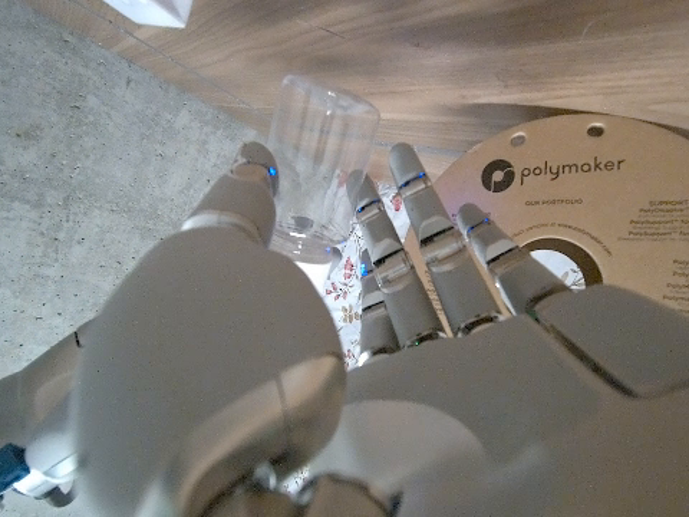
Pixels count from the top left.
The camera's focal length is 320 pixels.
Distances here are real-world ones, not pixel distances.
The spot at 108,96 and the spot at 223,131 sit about 8.5 in from each other.
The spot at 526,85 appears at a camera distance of 7.5 in.
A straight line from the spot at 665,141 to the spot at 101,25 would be 25.5 in long.
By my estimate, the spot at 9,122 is 22.8 in from the camera.
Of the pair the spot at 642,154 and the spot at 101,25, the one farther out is the spot at 101,25.
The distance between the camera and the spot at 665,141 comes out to 6.6 in.
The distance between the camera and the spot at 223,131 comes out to 30.8 in.
